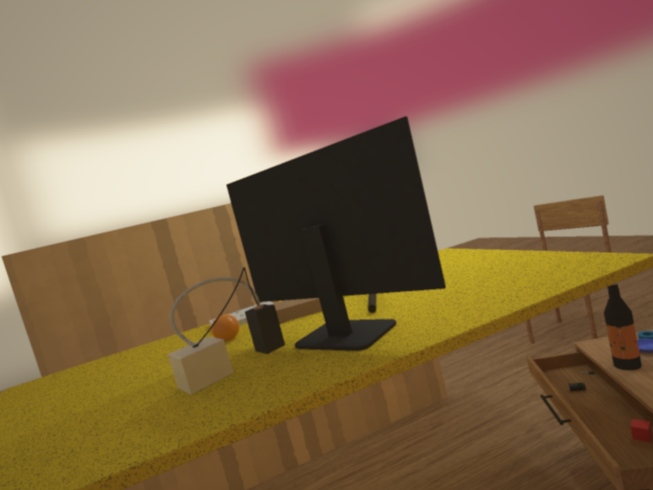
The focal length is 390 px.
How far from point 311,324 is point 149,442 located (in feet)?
1.778

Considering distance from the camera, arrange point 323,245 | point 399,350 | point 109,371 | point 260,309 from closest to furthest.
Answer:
point 399,350 < point 323,245 < point 260,309 < point 109,371

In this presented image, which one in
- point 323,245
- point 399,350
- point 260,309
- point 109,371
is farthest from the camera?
point 109,371

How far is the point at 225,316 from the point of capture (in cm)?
118.6

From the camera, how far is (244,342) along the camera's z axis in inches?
44.60

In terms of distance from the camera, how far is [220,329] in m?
1.159

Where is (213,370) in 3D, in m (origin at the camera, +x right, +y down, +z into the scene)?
(-0.251, 0.279, 0.875)

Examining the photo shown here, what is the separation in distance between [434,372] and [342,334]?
1.442m

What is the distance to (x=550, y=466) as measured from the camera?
5.027 ft

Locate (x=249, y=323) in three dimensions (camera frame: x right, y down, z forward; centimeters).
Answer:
(-19.7, 20.3, 100.8)

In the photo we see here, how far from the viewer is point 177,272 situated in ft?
5.731

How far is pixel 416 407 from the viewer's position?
2137 mm

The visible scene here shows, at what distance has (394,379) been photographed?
2093 millimetres

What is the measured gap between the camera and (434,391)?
2.174m

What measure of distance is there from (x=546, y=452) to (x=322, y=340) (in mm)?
1283

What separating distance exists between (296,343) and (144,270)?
1027mm

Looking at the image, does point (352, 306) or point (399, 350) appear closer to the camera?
point (399, 350)

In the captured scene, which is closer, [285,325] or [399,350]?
[399,350]

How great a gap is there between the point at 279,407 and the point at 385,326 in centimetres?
34.4

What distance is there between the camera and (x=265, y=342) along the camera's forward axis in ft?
3.211

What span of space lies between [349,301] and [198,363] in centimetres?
57.6

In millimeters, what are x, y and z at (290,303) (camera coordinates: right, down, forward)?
(-118, 193, 1287)
